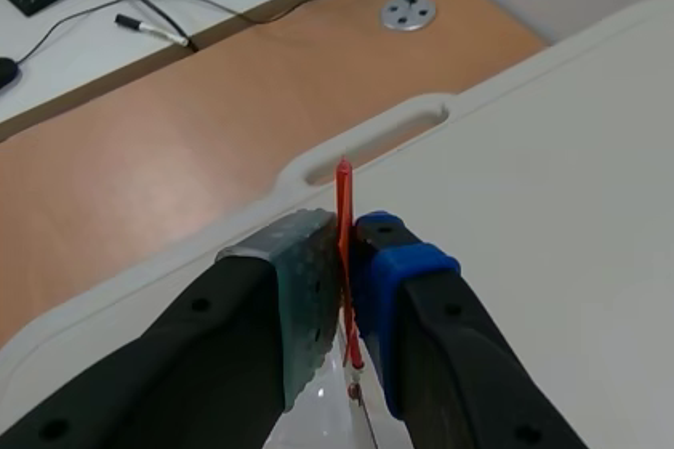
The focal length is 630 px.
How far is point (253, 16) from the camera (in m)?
0.865
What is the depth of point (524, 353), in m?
0.323
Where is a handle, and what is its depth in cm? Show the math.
Pixel: (367, 138)
Edges: (273, 191), (450, 96)
Apparent size = √((450 - 273)² + (191 - 96)²) = 201 px
Actual size ≈ 13.6 cm
Depth = focal length × actual size / apparent size = 630 × 13.6 / 201 = 42.6 cm
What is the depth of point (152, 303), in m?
0.354
